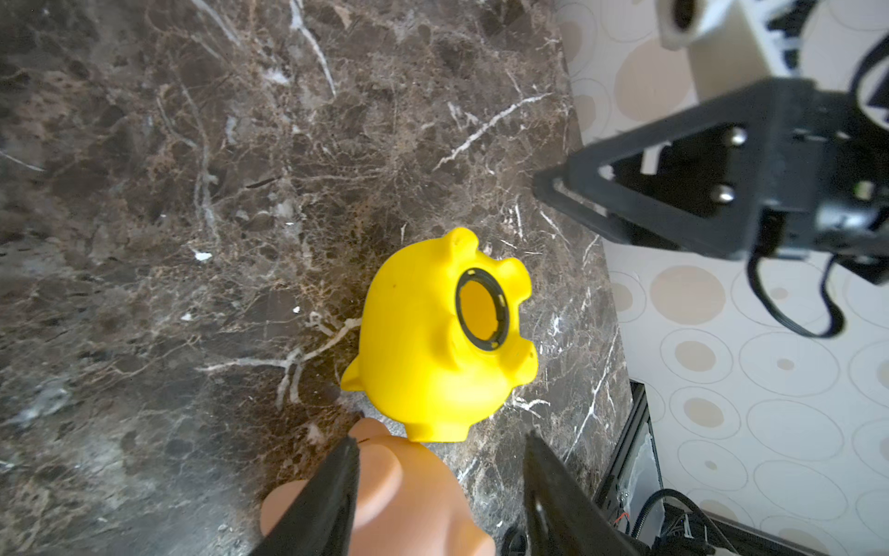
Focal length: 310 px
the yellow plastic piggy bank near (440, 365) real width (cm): 10
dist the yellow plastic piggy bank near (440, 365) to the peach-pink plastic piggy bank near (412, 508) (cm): 6
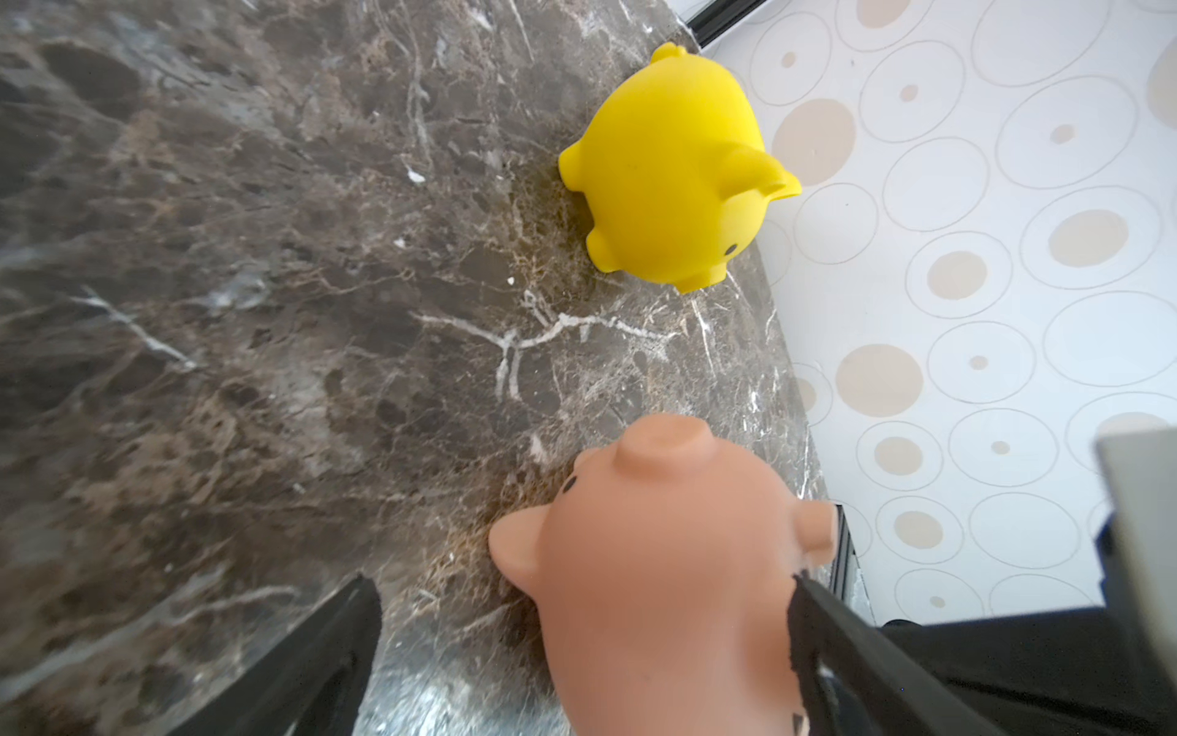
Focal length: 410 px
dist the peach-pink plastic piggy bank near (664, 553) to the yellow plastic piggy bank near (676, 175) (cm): 17
